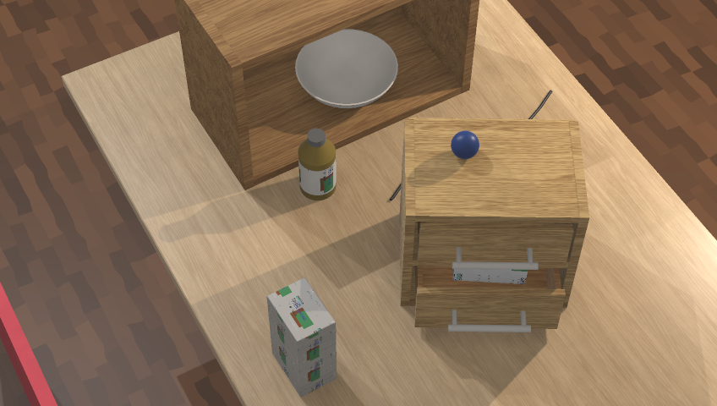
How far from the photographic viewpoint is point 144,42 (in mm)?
3351

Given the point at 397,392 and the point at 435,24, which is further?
the point at 435,24

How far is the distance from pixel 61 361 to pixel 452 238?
1.205 metres

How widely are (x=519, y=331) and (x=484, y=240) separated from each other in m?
0.166

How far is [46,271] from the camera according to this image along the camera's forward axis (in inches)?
115.32

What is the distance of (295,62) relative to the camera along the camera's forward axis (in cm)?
238.3

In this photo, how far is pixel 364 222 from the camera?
219.0cm

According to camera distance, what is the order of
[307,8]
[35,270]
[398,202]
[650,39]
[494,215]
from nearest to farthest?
[494,215]
[307,8]
[398,202]
[35,270]
[650,39]

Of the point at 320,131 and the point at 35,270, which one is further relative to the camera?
the point at 35,270

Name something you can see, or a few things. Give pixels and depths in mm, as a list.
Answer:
- bowl (347,68): 2368 mm
- bottle (317,166): 2141 mm

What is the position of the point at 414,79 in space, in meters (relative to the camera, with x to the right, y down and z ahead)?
(0.102, -0.223, 2.359)

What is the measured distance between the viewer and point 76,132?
10.406 ft

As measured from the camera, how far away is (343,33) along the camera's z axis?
2363 millimetres

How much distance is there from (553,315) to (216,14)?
707 millimetres

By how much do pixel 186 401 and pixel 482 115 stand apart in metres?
0.915

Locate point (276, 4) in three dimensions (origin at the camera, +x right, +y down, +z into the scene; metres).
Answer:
(-0.131, -0.315, 2.061)

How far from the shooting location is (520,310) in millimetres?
2007

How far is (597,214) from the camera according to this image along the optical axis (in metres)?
2.203
